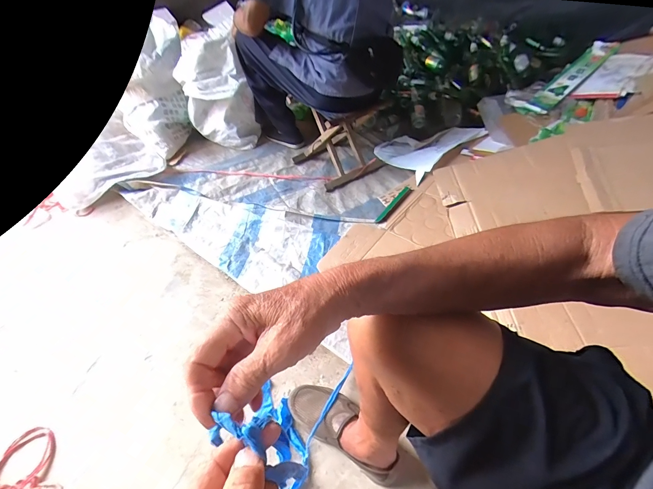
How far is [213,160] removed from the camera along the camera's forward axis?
161.9 cm

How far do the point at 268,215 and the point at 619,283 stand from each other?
1.052 m

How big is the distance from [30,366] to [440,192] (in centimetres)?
138.1

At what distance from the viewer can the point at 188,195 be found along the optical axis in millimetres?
1301

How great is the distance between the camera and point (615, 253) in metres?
0.253

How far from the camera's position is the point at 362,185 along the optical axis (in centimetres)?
131.9

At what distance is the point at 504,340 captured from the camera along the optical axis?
32.5 cm

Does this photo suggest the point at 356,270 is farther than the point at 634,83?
No

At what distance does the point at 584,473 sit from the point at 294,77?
1330 millimetres

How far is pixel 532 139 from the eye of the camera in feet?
3.661

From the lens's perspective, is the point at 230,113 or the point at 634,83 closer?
the point at 634,83

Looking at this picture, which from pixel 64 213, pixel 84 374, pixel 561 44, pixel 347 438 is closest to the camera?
pixel 347 438

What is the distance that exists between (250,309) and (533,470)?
0.988 ft

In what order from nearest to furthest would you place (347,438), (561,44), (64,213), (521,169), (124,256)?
(347,438)
(521,169)
(124,256)
(64,213)
(561,44)

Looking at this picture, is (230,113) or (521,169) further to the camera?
(230,113)

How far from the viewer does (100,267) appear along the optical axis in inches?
44.66

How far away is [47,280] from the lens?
1.113 m

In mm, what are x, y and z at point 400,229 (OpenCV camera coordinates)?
(253, -52, 1049)

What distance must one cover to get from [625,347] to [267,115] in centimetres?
156.8

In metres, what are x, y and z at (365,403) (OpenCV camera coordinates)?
(0.055, 0.223, 0.431)

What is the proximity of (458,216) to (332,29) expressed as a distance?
0.809m

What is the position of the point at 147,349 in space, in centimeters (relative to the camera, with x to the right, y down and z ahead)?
(-50.8, 29.9, 87.5)

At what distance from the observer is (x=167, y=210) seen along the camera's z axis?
50.96 inches
